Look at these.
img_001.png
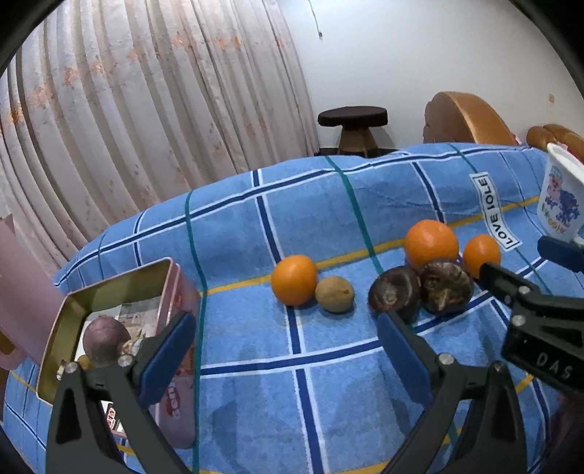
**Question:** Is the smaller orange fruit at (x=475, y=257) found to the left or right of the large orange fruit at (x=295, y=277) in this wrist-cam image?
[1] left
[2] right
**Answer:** 2

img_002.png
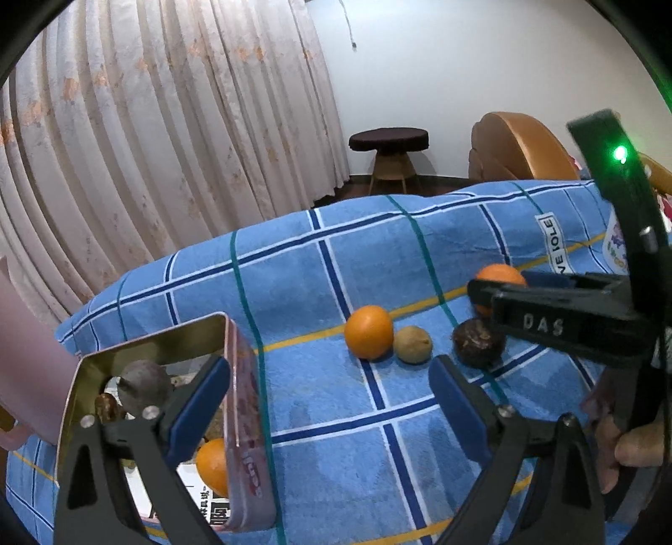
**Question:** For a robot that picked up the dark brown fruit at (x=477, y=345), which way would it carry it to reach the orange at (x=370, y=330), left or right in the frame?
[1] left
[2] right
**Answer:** 1

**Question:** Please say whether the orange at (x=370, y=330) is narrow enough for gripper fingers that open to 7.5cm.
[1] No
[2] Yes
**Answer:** 2

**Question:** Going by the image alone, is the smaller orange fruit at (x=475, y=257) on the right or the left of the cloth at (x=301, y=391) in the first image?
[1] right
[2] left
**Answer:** 1

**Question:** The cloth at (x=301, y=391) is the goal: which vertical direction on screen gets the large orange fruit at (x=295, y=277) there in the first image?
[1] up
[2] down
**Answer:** 2

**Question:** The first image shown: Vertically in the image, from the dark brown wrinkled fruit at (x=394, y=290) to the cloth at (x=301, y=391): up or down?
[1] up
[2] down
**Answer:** 2

